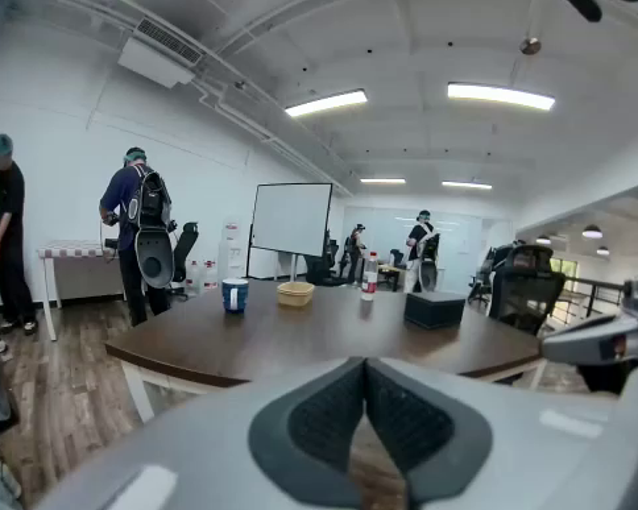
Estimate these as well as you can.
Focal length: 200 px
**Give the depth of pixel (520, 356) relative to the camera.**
Around 33.2 cm.

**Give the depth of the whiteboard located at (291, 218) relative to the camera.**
Around 269.7 cm.

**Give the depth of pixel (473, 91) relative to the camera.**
Around 145.1 cm.

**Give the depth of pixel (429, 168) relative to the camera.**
Around 540.0 cm.

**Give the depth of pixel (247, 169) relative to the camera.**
Around 394.6 cm.

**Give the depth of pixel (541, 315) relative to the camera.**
Around 58.4 cm.

